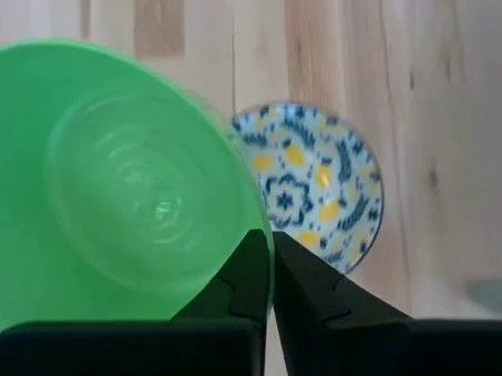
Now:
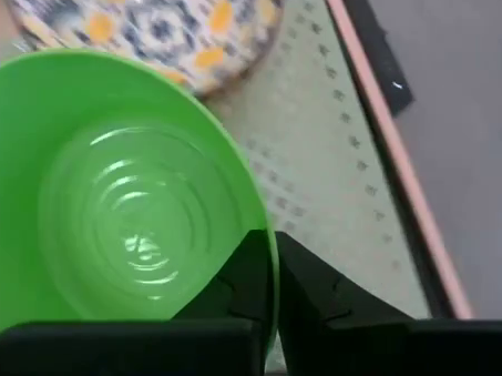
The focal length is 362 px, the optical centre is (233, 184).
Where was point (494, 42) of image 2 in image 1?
out of view
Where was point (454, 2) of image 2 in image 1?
out of view
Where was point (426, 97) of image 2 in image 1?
out of view
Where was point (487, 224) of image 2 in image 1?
out of view
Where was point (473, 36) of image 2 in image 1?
out of view
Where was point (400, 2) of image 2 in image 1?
out of view
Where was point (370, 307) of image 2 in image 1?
on the gripper
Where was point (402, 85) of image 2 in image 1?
out of view
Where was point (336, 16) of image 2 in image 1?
out of view
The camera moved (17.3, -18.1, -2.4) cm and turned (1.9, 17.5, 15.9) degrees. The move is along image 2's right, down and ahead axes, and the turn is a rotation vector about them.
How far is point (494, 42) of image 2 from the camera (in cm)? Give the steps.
Match in image 1: out of view, so can't triangulate
Depth ~ 131.6 cm
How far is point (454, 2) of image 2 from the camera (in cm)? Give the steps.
Match in image 1: out of view, so can't triangulate
Depth ~ 132.5 cm
